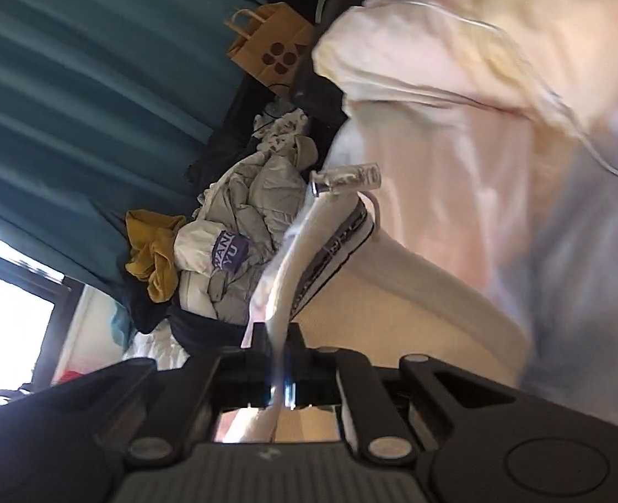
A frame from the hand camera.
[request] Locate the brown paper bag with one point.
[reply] column 265, row 45
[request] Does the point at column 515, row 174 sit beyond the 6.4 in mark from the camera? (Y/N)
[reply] Y
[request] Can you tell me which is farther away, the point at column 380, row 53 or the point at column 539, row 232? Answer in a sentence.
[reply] That would be the point at column 380, row 53.
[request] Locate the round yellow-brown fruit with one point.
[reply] I don't see any round yellow-brown fruit in this image.
